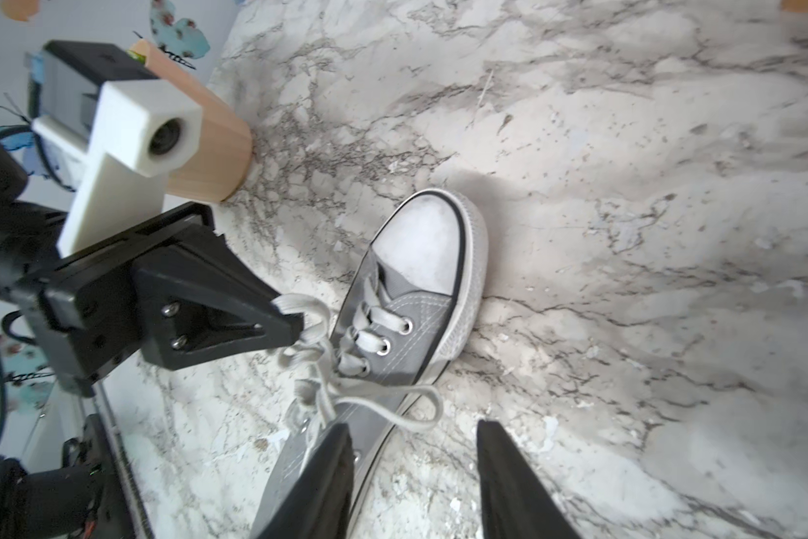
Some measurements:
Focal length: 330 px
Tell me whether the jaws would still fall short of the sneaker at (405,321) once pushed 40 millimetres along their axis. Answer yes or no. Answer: yes
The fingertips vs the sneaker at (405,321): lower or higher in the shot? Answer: lower
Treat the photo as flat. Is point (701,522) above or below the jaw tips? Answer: below
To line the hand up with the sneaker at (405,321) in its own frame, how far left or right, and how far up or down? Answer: left: 1 millimetre; down: 24 millimetres
